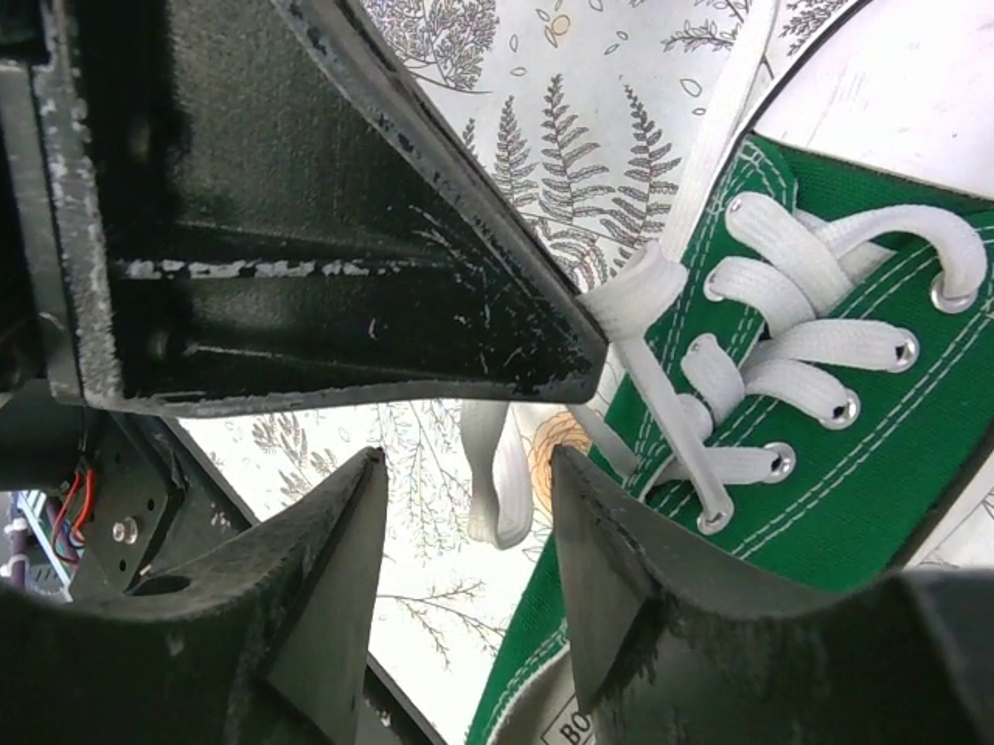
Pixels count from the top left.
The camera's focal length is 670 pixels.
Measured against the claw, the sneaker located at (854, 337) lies right.
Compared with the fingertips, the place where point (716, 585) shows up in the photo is lower.
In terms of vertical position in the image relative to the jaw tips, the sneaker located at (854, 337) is further up.
